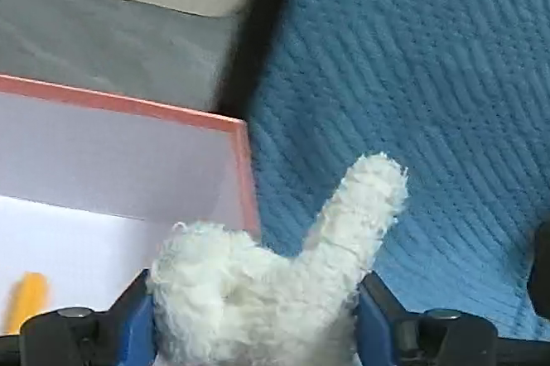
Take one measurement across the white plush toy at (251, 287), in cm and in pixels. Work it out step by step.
Real size ≈ 4.8 cm
Edge pixels: (151, 266), (353, 310)
Apparent size = √((353 − 151)² + (310 − 266)²) = 207 px
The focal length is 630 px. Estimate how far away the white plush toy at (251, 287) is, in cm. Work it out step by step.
Distance = focal length × real size ÷ apparent size = 630 × 4.8 ÷ 207 = 14.6 cm
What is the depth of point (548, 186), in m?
0.573
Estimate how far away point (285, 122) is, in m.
0.472
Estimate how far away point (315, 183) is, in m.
0.513
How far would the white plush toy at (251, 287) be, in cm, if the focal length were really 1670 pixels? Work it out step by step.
Distance = focal length × real size ÷ apparent size = 1670 × 4.8 ÷ 207 = 38.7 cm
